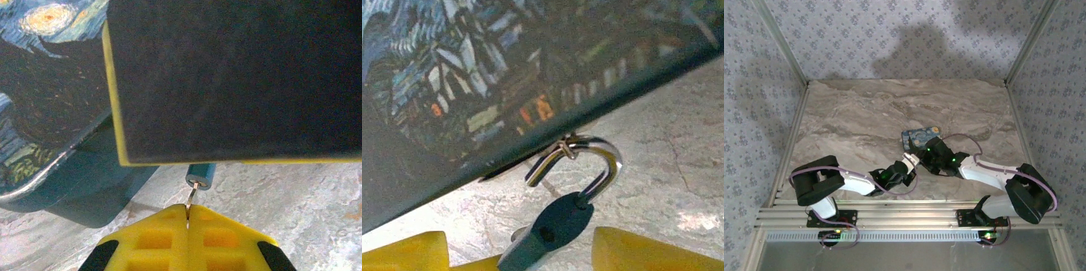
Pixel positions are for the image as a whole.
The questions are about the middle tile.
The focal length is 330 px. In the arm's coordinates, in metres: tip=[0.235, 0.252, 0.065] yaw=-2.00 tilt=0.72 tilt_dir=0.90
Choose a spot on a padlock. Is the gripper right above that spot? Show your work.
Padlock: pixel (545, 234)
Going straight down, the gripper lands at: (535, 233)
Error right in the image ≈ 0.004 m
Error up in the image ≈ 0.001 m
Image right, in the arm's axes = (cos(yaw), sin(yaw)) = (cos(-2.00), sin(-2.00)) = (-0.416, -0.909)
Image up, in the arm's axes = (-sin(yaw), cos(yaw)) = (0.909, -0.416)
Move = error right × image right + error up × image up = 0.004 × (-0.416, -0.909) + 0.001 × (0.909, -0.416) = (-0.001, -0.004) m
Goal = tip + move = (0.235, 0.252) + (-0.001, -0.004) = (0.234, 0.248) m
Length of the move = √((-0.001)² + (-0.004)²) = 0.004 m
Lined up (within 0.02 m)? 0.004 < 0.02, so yes
